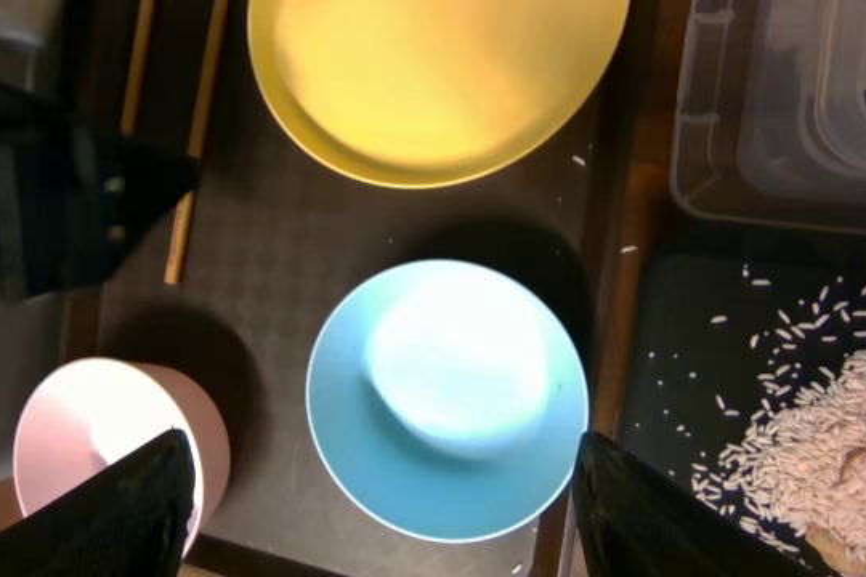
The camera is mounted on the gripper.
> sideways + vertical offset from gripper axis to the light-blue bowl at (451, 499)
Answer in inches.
The gripper should go 1.4 in right and 4.8 in down.
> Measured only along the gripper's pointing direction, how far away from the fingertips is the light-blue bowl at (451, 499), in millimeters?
About 110 mm.
